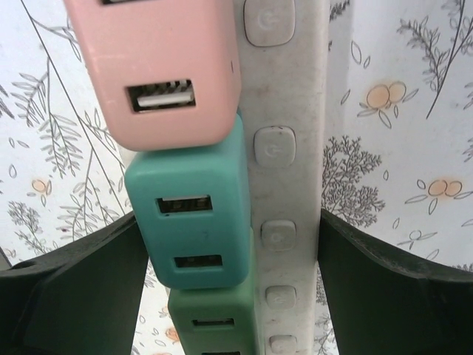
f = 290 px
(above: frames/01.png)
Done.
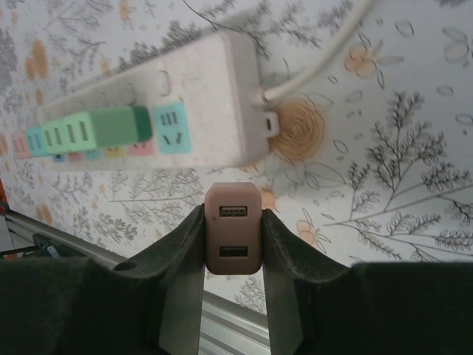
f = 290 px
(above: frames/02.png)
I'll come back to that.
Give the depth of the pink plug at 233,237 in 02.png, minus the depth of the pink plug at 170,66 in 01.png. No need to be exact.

3 in.

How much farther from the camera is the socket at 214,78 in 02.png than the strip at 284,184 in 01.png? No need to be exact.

2 in.

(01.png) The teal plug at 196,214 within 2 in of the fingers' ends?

No.

